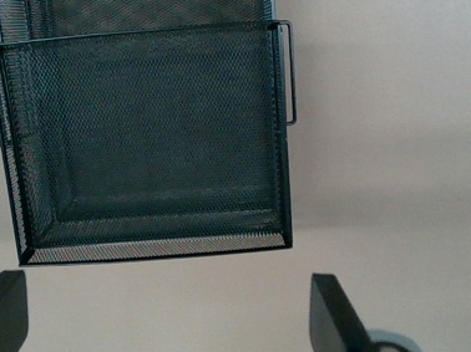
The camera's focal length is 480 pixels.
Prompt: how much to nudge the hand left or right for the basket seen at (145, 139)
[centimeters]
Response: 5.5 cm left, more or less.

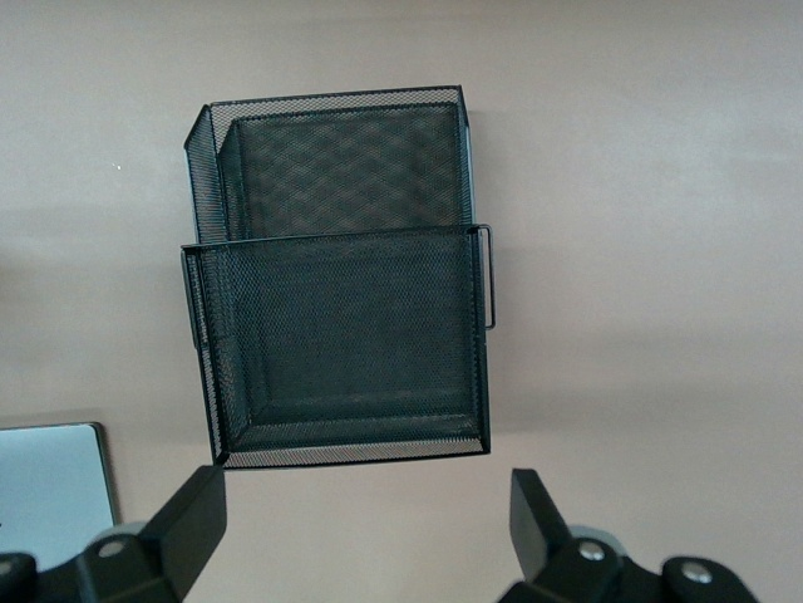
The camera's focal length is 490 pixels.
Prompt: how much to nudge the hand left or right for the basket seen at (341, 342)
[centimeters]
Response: 5.8 cm left, more or less.

